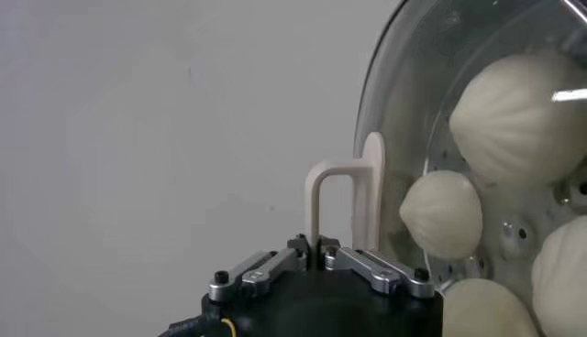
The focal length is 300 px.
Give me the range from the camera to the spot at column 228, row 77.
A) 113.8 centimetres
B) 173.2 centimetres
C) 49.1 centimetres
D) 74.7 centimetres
C
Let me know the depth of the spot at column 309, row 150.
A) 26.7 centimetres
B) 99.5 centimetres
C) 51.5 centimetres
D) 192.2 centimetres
C
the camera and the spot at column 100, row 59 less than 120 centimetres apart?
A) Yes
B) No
A
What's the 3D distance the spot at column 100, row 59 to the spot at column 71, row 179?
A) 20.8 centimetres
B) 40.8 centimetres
A
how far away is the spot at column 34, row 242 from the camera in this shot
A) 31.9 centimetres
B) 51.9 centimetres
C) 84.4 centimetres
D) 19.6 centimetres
B
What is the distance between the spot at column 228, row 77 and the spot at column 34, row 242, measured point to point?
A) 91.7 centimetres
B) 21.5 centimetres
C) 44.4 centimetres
C
